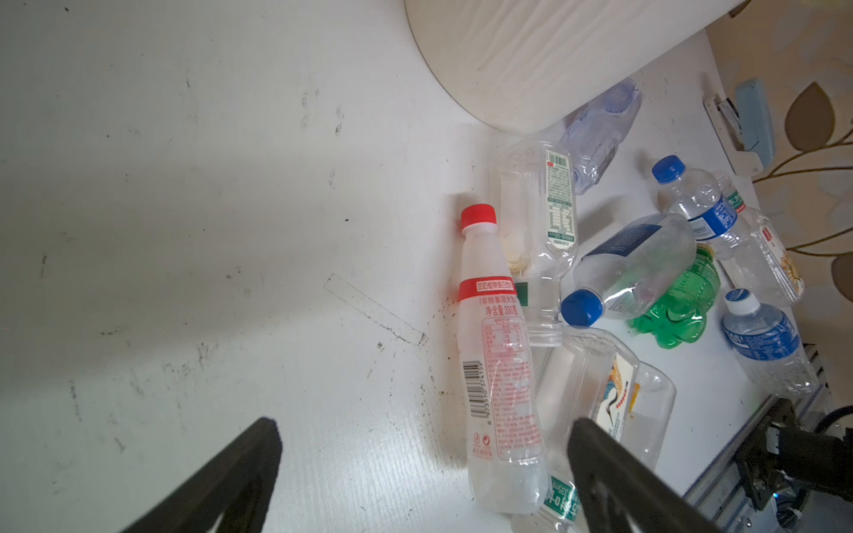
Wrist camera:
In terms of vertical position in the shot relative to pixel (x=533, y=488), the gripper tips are further up.
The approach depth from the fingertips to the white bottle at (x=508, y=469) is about 5.0 centimeters.
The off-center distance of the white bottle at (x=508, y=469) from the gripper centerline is 5.2 centimeters to the right.
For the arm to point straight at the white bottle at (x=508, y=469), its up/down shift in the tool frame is 10.3 centimeters down.
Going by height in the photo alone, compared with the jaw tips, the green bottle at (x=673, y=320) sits higher.
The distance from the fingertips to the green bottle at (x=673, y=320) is 33.9 centimeters.
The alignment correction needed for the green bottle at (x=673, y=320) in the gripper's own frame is 26.0 centimeters to the right and 10.1 centimeters down.
